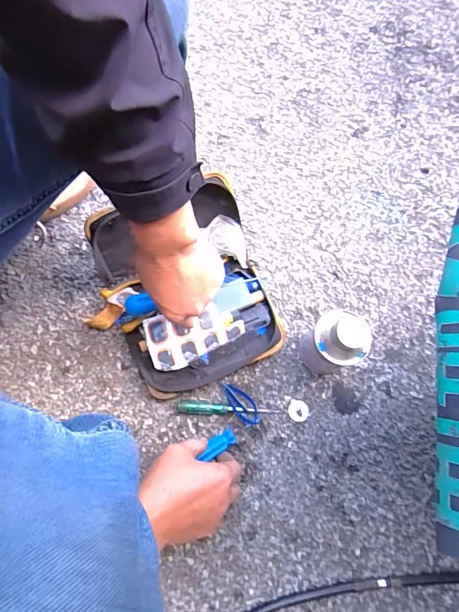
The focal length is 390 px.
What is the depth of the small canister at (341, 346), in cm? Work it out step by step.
Edges: (300, 341), (372, 341)
Real size across the line of sight: about 8.9 cm
Size in the image = 372 - 300 = 72 px
Distance from the camera = focal length * real size / size in the image = 390 * 8.9 / 72 = 48.2 cm
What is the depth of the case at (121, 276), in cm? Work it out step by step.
Edges: (106, 207), (177, 397)
Real size across the line of sight: about 26.6 cm
Size in the image = sqrt((177 - 106)^2 + (397 - 207)^2) = 203 px
Distance from the camera = focal length * real size / size in the image = 390 * 26.6 / 203 = 51.1 cm
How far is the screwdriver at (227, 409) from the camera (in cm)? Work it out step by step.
Edges: (176, 410), (283, 410)
Real size across the line of sight: about 14.0 cm
Size in the image = 283 - 176 = 107 px
Distance from the camera = focal length * real size / size in the image = 390 * 14.0 / 107 = 51.0 cm
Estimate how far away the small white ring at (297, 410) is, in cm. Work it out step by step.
Edges: (298, 399), (298, 422)
Real size across the line of sight: about 3.1 cm
Size in the image = 422 - 399 = 23 px
Distance from the camera = focal length * real size / size in the image = 390 * 3.1 / 23 = 52.6 cm
